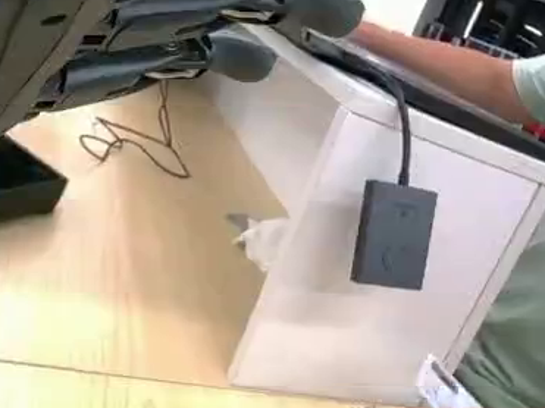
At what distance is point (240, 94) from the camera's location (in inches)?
48.71

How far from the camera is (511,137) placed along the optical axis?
45.9cm

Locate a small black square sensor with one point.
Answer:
(391, 232)

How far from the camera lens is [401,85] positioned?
0.431 meters

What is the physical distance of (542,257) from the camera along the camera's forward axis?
0.673m

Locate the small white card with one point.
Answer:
[442, 385]

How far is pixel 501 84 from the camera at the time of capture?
783 mm
